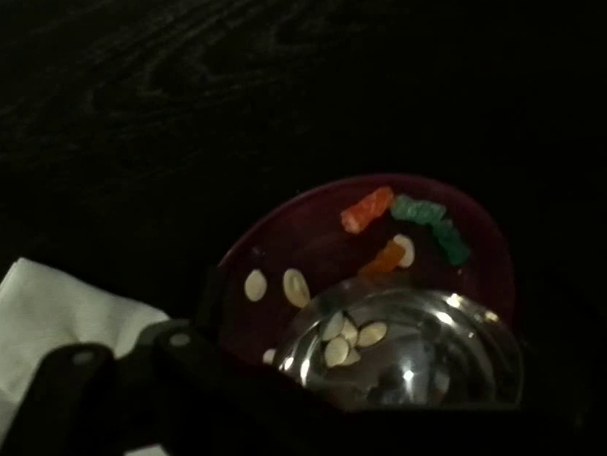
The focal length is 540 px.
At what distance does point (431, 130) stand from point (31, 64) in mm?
188

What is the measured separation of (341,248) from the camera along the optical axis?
0.937 ft

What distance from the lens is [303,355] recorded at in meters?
0.296

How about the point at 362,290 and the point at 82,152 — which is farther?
the point at 362,290

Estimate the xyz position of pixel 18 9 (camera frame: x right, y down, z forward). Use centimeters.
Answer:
(-10.9, -8.4, 20.1)

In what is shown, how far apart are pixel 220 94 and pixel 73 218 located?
0.087m

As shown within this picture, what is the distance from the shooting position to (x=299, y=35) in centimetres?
24.0

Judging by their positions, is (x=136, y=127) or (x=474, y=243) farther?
(x=474, y=243)

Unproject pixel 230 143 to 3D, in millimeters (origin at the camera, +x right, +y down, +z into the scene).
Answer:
(-34, -39, 248)

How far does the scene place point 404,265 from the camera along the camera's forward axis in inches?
11.75

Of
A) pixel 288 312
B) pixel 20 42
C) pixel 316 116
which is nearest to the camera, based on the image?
pixel 20 42

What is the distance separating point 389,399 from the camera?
29.7 cm

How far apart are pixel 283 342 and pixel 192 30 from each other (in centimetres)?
16.6

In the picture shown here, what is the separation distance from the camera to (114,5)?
211 millimetres

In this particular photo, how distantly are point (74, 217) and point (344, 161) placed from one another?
0.131 meters

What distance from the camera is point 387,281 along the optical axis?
0.972ft

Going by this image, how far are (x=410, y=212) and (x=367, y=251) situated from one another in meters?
0.030

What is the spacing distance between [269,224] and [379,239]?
2.50 inches

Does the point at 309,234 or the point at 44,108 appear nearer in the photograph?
the point at 44,108

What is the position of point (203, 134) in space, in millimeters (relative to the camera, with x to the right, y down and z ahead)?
(-46, -42, 242)

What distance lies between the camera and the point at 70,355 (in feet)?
0.339

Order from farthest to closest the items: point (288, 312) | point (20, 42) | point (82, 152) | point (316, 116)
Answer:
point (288, 312) > point (316, 116) > point (82, 152) > point (20, 42)

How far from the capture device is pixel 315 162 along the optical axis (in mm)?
266
